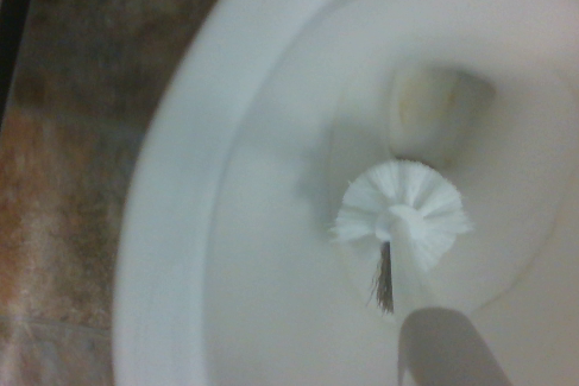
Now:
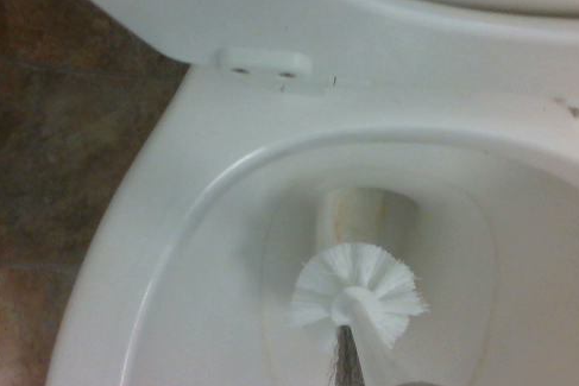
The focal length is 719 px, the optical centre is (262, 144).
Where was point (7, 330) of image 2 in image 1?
[48, 180]
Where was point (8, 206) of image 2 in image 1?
[62, 58]
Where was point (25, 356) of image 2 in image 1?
[63, 208]
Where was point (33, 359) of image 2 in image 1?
[71, 211]
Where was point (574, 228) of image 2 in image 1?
out of view
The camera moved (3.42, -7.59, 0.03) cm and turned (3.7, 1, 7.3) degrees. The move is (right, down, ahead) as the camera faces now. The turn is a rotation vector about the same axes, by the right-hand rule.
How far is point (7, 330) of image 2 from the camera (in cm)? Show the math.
Match in image 1: (48, 180)
Lens distortion: small
Corrected for the turn = (48, 180) rotated by (-3.7, -1, -7.3) degrees = (42, 255)
Disparity in y = 255 - 330 = -75 px
Pixels from centre = 255 - 144 = 111 px
Depth = (focal length * move down - pixels from centre * move ahead) / disparity = (719 * (-7.59) - 111 * 0.03) / (-75) = (-5457.21 - 3.33) / (-75) = -5460.54 / (-75) = 72.8 cm
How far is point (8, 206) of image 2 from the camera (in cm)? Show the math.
Match in image 1: (62, 58)
Lens distortion: small
Corrected for the turn = (62, 58) rotated by (-3.7, -1, -7.3) degrees = (43, 131)
Disparity in y = 131 - 206 = -75 px
Pixels from centre = 131 - 144 = -13 px
Depth = (focal length * move down - pixels from centre * move ahead) / disparity = (719 * (-7.59) - (-13) * 0.03) / (-75) = (-5457.21 - (-0.39)) / (-75) = -5456.82 / (-75) = 72.8 cm
